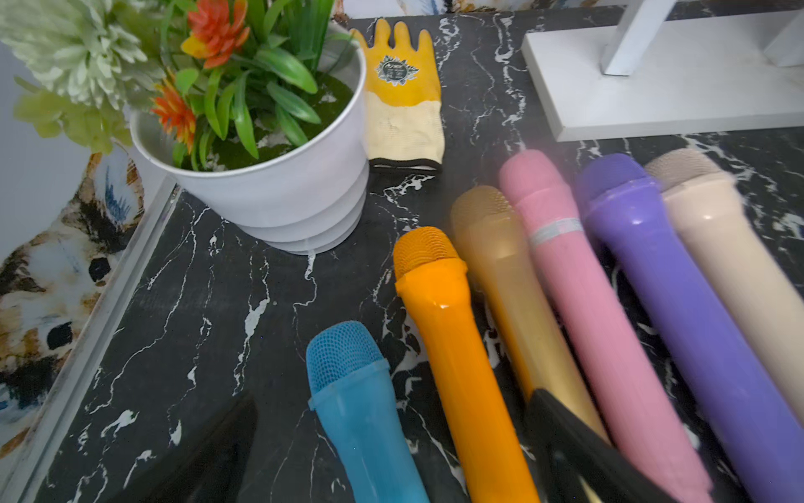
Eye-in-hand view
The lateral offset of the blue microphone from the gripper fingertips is 1.7 centimetres to the left.
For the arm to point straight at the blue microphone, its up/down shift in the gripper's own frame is 5.1 centimetres down.
